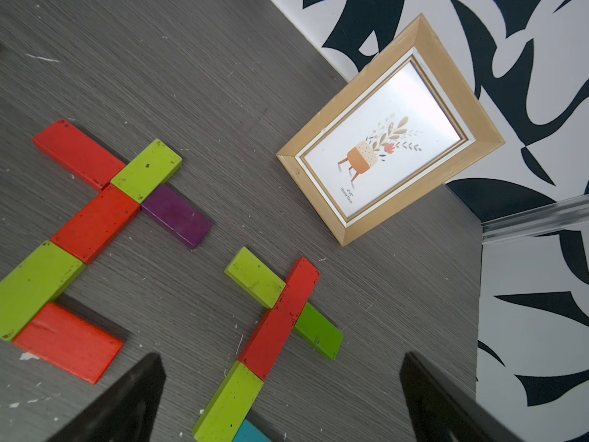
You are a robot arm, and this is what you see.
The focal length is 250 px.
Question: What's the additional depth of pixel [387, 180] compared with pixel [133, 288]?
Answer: 0.082 metres

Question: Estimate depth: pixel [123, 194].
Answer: 0.210 metres

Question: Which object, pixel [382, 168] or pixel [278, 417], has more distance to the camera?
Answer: Pixel [382, 168]

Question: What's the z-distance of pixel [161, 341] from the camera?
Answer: 0.207 metres

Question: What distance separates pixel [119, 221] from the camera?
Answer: 0.204 metres

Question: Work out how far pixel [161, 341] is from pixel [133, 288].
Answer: 0.050 metres

